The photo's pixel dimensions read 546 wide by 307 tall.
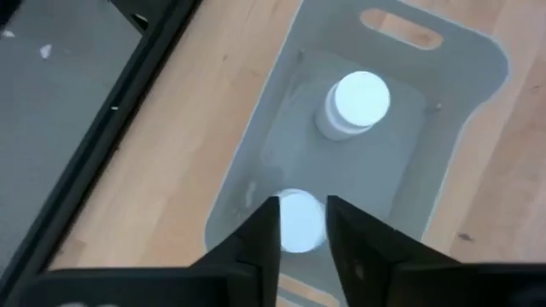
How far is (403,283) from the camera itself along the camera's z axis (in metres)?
0.052

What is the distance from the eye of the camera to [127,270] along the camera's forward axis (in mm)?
35

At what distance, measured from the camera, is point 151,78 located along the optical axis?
0.237 metres

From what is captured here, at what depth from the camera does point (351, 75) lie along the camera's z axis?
174 mm

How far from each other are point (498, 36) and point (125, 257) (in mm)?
386

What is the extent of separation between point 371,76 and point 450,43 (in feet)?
0.198

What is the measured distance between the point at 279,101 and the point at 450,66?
5.04 inches

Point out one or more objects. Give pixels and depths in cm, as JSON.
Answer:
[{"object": "basket", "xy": [409, 170], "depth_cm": 23.6}]

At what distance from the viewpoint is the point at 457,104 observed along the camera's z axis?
20.7cm

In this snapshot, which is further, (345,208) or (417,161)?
(417,161)

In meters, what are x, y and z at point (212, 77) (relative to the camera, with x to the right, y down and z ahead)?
(-0.056, -0.070, 0.243)

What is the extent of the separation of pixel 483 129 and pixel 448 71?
0.080 m

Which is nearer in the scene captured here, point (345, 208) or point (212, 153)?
point (345, 208)

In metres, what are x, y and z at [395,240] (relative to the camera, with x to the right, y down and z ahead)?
(0.029, 0.021, 0.067)

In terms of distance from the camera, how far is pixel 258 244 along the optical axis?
0.067 m

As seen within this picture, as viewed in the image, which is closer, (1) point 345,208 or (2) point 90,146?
(1) point 345,208

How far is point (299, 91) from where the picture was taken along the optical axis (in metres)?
0.240

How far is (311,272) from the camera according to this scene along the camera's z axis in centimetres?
23.0
